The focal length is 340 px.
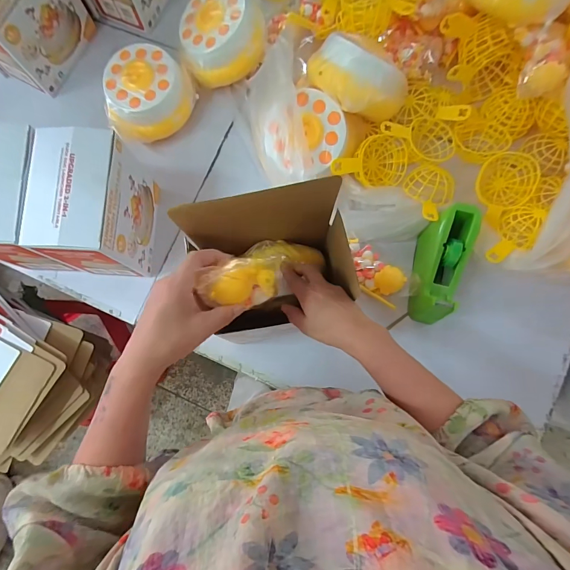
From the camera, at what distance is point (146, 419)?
0.329 metres

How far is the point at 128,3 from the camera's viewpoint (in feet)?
2.315

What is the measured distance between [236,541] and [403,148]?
2.225 ft

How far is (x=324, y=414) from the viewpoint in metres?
0.321

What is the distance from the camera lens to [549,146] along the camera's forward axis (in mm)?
677

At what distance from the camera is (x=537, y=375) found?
651 millimetres

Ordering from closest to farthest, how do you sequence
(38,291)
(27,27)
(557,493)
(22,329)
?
(557,493) < (27,27) < (22,329) < (38,291)

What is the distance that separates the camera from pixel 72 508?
0.884 feet

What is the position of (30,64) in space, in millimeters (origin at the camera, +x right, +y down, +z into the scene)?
(-492, -419, 675)

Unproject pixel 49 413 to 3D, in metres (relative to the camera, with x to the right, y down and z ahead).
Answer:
(-0.506, 0.278, 0.695)

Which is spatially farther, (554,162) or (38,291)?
(38,291)

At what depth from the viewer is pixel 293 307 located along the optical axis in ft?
1.629

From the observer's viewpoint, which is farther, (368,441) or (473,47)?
(473,47)

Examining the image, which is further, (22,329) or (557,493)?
(22,329)

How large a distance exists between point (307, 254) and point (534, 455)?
0.358m

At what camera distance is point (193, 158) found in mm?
793

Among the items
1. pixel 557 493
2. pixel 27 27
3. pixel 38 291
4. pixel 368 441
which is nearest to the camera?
pixel 368 441

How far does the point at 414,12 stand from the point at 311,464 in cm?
75.5

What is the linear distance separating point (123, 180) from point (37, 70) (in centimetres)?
35.7

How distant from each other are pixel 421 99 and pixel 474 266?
0.326 m

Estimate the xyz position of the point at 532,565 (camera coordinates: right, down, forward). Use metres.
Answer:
(0.135, 0.154, 0.180)

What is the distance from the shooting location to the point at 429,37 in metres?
0.704

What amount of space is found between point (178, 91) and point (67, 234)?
0.366 m
